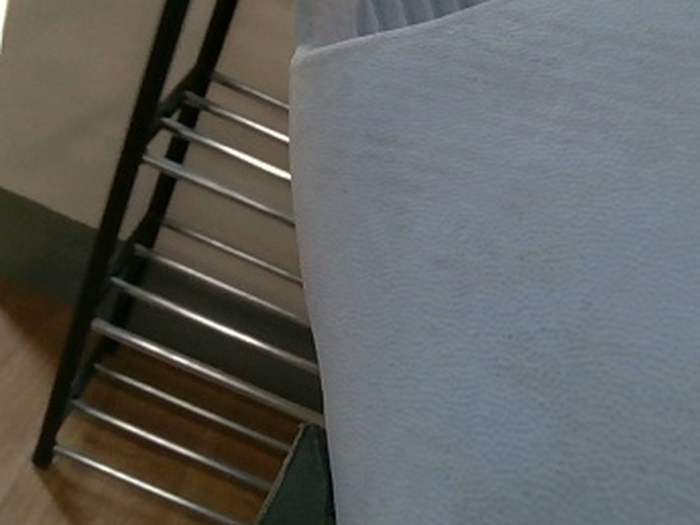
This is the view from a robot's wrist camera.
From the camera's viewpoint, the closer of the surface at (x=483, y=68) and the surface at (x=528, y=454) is the surface at (x=528, y=454).
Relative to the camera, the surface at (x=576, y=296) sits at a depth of 73 mm.
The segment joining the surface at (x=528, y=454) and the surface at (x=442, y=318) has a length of 14 mm.
